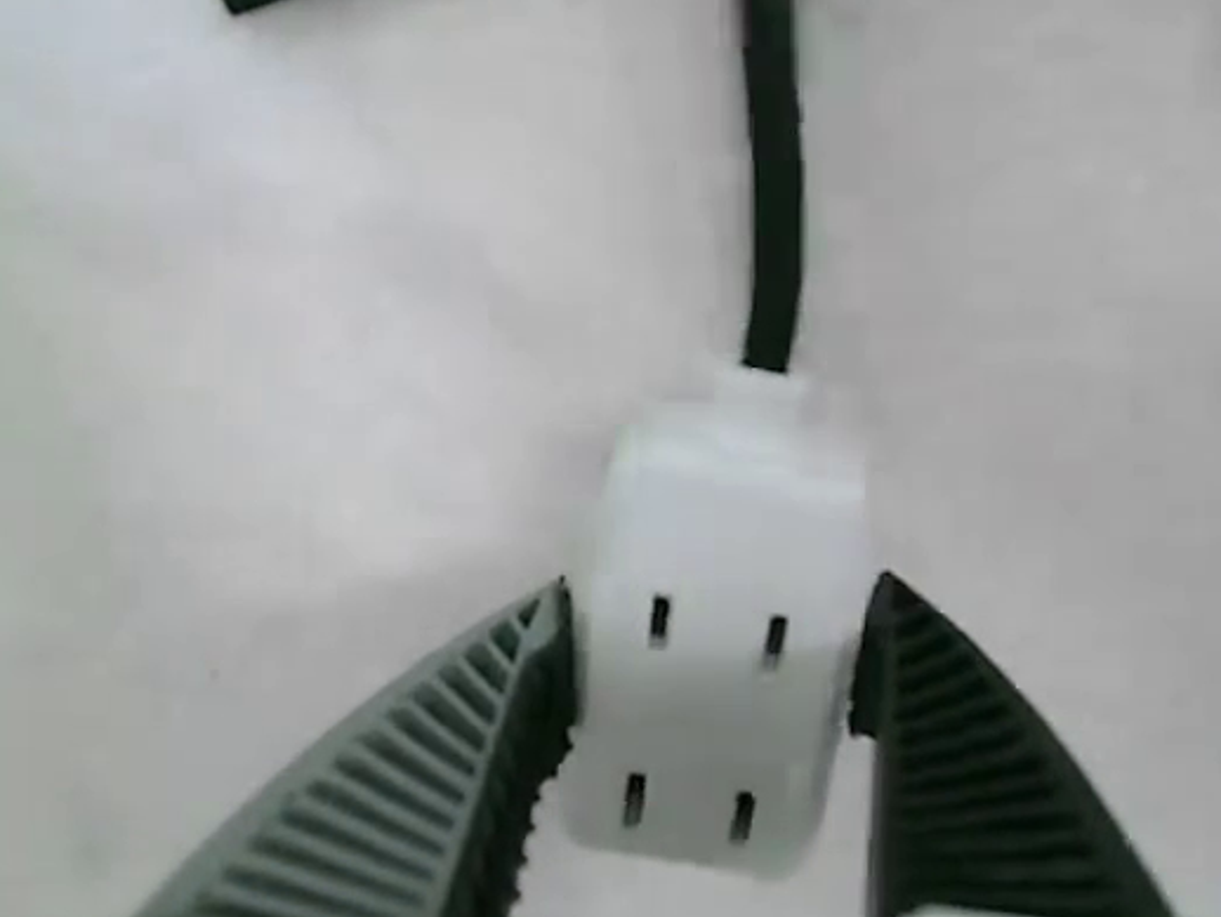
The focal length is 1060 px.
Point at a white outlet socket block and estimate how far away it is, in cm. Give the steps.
Location: (729, 522)
Opposite edges: (674, 859), (757, 371)
Apparent span = √((757 - 674)² + (859 - 371)²) = 495 px
Physical span ≈ 5.3 cm
Depth = focal length · physical span / apparent span = 1060 · 5.3 / 495 = 11.3 cm
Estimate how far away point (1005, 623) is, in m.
0.131
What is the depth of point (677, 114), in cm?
11.4
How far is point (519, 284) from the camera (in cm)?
12.1
